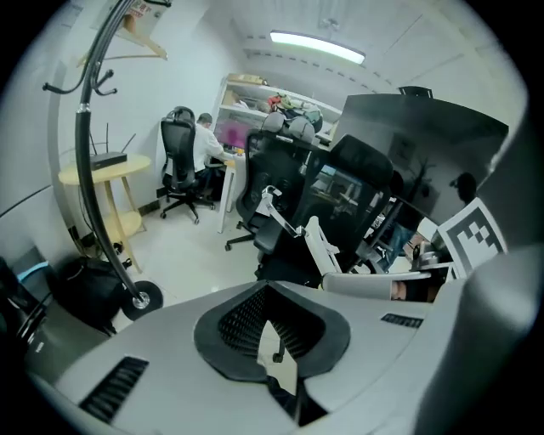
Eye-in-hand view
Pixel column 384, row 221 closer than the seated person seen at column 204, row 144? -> Yes.
